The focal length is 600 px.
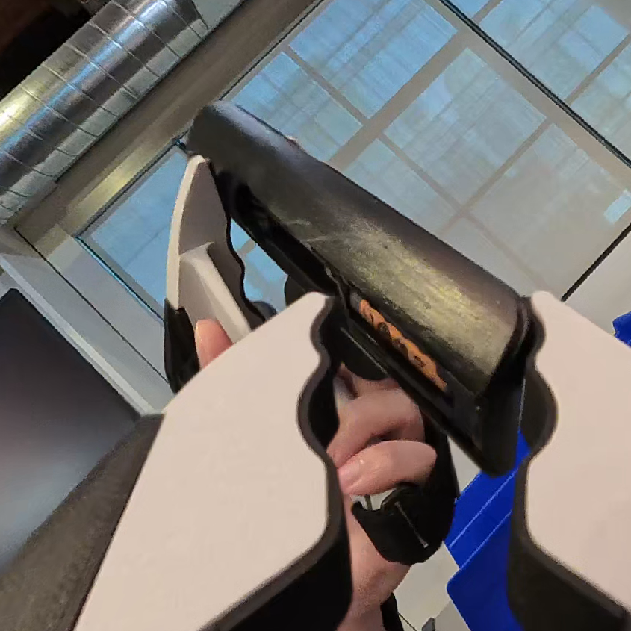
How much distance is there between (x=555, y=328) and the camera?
10.7cm

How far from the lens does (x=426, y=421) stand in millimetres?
232

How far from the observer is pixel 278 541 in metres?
0.074

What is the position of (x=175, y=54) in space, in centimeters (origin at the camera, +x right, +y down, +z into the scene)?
(-53.0, -107.8, 272.2)

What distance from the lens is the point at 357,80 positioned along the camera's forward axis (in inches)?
127.86

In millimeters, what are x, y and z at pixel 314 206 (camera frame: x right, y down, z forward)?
(2, -28, 160)

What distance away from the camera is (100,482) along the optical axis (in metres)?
0.088

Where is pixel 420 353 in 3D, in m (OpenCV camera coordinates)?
(0.024, 0.009, 0.127)

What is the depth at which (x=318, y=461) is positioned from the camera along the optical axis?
0.085 m

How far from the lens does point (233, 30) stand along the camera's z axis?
3290mm

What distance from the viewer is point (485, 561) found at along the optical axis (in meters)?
0.366

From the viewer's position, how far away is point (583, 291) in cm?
279.0
